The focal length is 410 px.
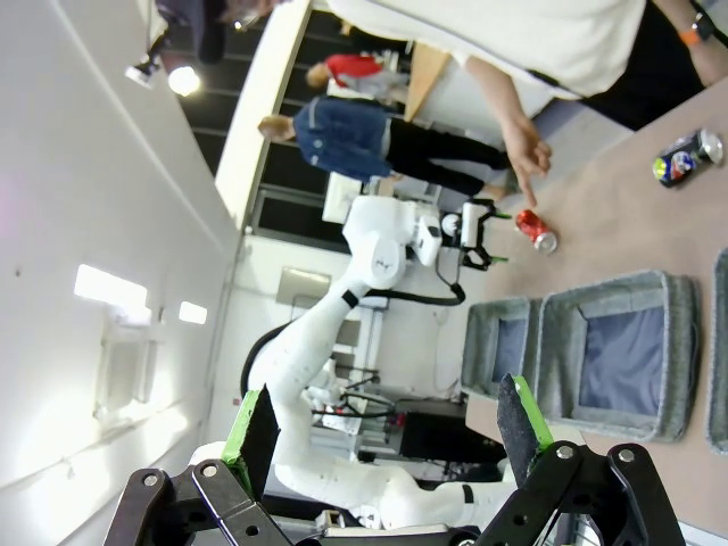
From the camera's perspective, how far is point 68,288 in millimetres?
1843

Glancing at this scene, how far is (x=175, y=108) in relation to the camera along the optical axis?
9.264 ft

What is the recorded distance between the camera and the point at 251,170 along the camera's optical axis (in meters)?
5.309

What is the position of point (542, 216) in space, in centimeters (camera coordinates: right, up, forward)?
(41.6, 15.2, 90.2)

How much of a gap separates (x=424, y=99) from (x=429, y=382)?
248.1 cm

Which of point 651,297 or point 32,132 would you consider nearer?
point 651,297

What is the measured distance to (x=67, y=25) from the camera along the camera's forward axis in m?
1.262

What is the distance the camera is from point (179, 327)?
12.853ft

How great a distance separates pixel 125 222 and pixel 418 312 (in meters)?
3.045

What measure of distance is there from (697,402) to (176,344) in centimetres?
421.2

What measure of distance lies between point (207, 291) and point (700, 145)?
5.010 meters

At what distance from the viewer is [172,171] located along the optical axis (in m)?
3.067

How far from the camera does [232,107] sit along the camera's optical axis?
5.149m

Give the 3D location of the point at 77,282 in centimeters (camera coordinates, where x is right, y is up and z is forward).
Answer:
(-156.2, -0.1, 193.7)

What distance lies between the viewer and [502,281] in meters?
1.057

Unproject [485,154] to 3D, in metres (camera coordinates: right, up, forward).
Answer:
(0.802, 0.836, 2.571)

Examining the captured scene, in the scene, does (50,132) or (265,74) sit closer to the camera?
(50,132)

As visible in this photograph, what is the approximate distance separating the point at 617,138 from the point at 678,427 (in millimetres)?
1889

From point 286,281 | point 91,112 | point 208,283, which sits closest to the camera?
point 91,112

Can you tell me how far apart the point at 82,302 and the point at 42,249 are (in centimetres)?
53.4

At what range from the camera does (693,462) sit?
0.370m

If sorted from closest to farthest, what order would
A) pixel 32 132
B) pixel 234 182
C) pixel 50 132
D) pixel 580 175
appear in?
1. pixel 580 175
2. pixel 32 132
3. pixel 50 132
4. pixel 234 182

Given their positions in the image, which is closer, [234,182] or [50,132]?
[50,132]
